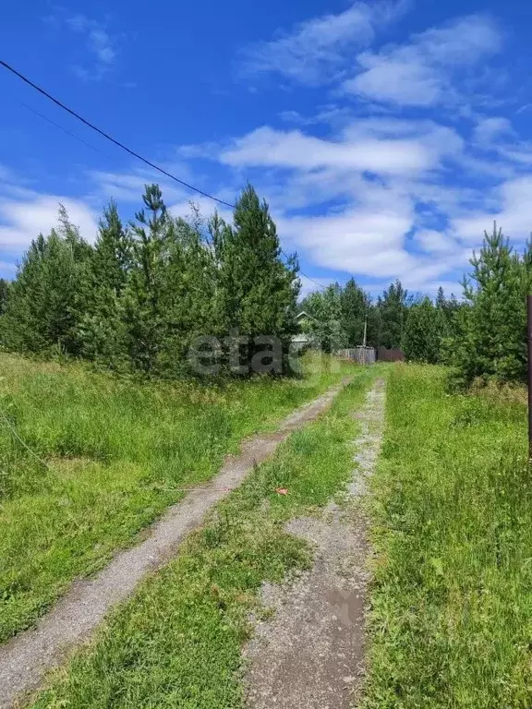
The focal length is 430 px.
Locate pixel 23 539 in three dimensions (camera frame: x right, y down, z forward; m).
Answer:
(-2.64, 2.02, 4.65)

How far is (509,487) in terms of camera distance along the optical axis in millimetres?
5363

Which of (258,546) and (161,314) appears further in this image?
(161,314)

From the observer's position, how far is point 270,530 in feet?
16.1

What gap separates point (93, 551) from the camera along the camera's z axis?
178 inches

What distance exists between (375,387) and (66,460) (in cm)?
1566

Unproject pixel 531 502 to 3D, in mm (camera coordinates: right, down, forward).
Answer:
(3035, 1694, 4875)

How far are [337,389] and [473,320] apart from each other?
22.4 ft

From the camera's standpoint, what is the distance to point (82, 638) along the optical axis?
3248 millimetres

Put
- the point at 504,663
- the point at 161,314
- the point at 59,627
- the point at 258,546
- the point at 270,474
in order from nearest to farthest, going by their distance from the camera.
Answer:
1. the point at 504,663
2. the point at 59,627
3. the point at 258,546
4. the point at 270,474
5. the point at 161,314

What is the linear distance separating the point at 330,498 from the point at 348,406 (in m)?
7.72

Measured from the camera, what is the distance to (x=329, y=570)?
4.12 metres

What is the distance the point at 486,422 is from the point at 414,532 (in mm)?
5878

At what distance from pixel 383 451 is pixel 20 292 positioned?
23.7 meters

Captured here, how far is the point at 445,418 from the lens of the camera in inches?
396

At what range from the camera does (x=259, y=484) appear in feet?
21.0

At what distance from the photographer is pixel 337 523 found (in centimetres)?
514

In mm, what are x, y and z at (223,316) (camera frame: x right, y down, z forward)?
(-1601, -1460, 16250)

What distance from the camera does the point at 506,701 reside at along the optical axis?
8.18ft

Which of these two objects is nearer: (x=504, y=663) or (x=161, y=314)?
(x=504, y=663)

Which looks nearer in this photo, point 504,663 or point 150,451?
point 504,663

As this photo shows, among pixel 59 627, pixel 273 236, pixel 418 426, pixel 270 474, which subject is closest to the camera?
pixel 59 627

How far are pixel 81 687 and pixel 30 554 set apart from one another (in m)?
2.08
